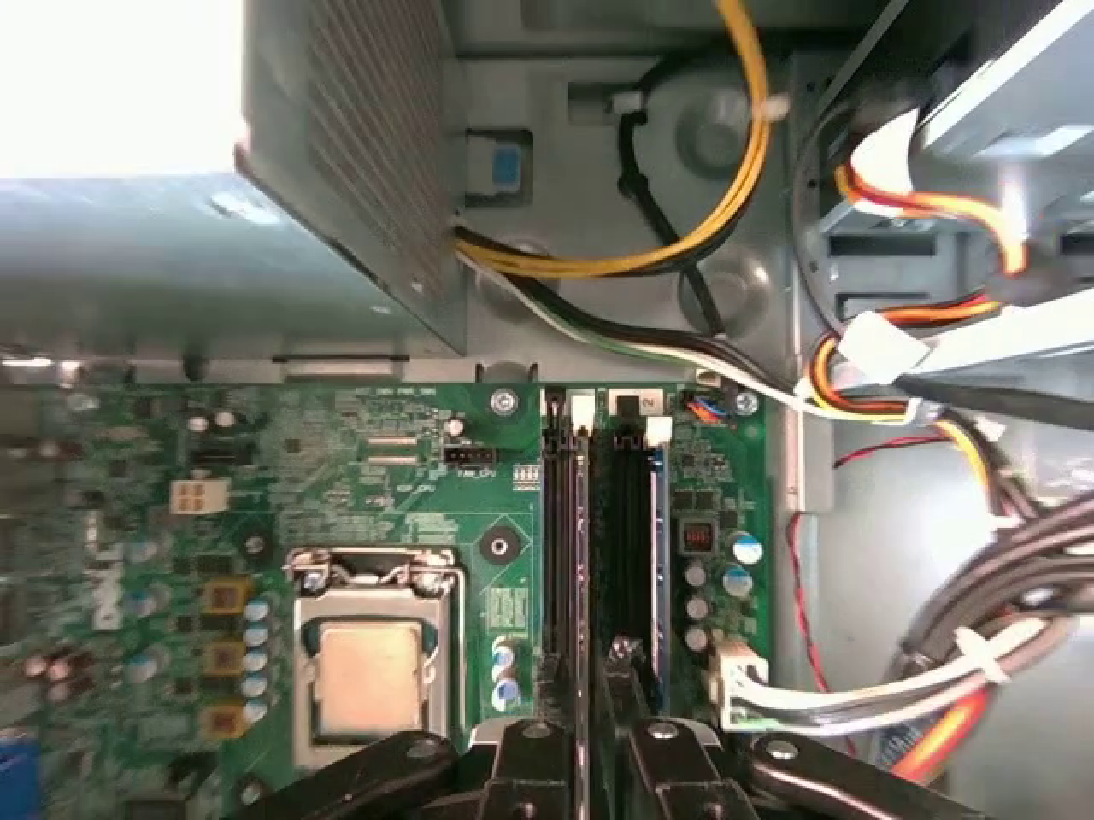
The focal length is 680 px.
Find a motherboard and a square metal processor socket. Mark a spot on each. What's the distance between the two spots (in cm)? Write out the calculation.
Motherboard: pixel (264, 579), depth ≈ 20.4 cm
Square metal processor socket: pixel (370, 658), depth ≈ 19.8 cm
Offset in the image plane ≈ 4.0 cm
Depth offset = 20.4 - 19.8 = 0.6 cm
Distance = √(offset in the image plane² + depth offset²) = √(4.0² + 0.6²) = 4.0 cm
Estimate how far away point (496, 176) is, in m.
0.218
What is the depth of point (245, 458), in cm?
20.7
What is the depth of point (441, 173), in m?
0.177
